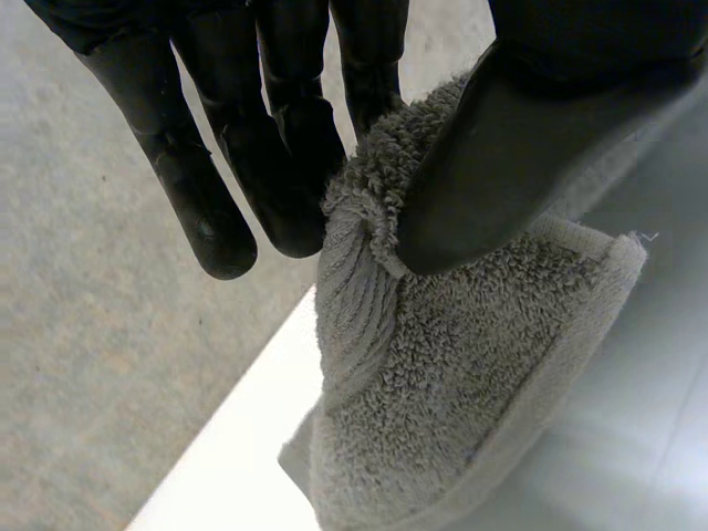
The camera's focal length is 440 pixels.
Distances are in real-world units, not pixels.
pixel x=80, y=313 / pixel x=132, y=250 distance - 10.2 centimetres
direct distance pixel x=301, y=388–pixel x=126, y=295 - 27.0 centimetres
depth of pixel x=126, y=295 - 57.7 centimetres
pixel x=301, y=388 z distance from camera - 51.8 centimetres
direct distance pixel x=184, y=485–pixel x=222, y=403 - 11.7 centimetres
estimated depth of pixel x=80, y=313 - 55.3 centimetres
